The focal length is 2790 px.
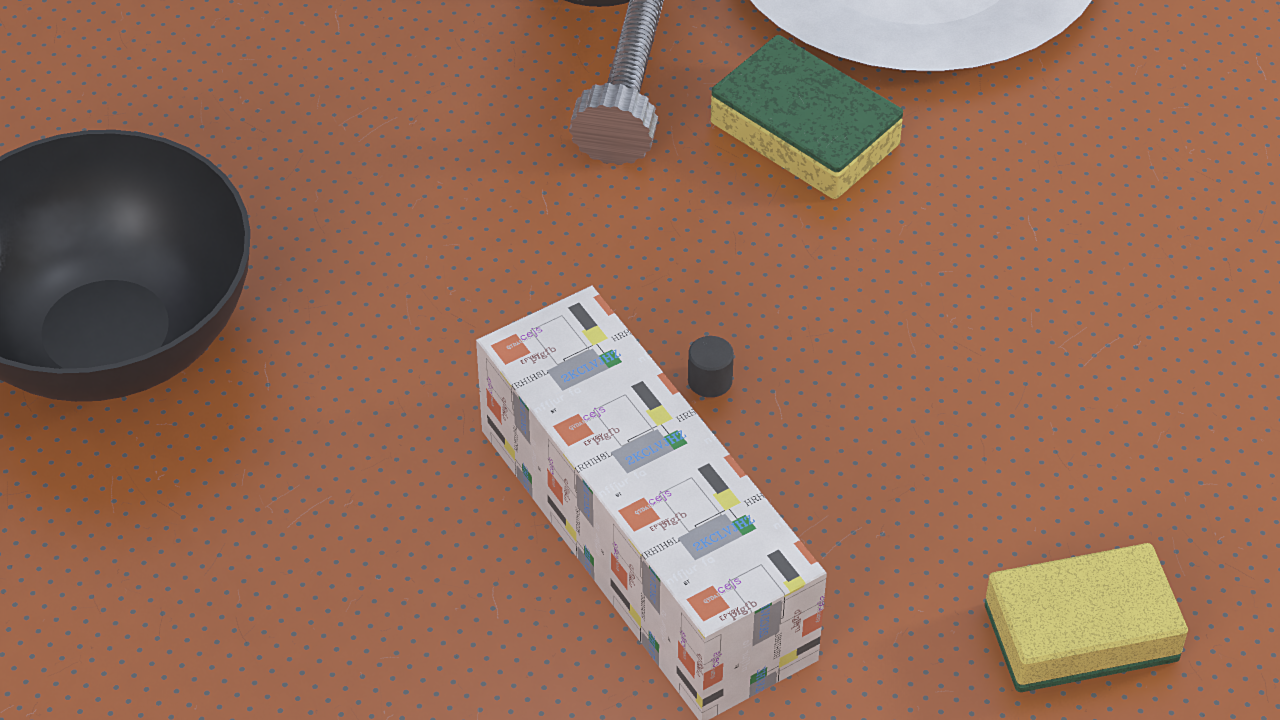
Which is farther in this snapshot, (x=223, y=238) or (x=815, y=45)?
(x=815, y=45)

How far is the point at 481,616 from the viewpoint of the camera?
55.17 inches

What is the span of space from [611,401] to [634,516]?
7.2 centimetres

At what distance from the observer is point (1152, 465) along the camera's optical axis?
1463 mm

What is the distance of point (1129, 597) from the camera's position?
1.376m

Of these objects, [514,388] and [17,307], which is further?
[17,307]

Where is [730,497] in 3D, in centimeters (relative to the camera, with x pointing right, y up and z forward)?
(4.4, -6.7, 135.3)

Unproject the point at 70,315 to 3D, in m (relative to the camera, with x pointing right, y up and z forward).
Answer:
(-0.310, 0.024, 1.521)

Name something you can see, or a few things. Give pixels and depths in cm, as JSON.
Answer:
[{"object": "sponge", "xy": [806, 116], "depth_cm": 158.4}, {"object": "box", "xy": [650, 503], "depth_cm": 135.1}]

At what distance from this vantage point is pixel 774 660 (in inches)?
53.47

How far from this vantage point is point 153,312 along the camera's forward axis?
1522 mm

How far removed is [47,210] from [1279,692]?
2.307 ft

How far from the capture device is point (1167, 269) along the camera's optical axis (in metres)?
1.550

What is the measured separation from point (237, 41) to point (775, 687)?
1.794 feet

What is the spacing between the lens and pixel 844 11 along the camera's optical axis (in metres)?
1.671

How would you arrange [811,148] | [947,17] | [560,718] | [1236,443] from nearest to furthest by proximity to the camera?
[560,718], [1236,443], [811,148], [947,17]

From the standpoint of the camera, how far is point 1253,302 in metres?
1.535

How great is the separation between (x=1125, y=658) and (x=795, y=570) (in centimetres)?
17.7
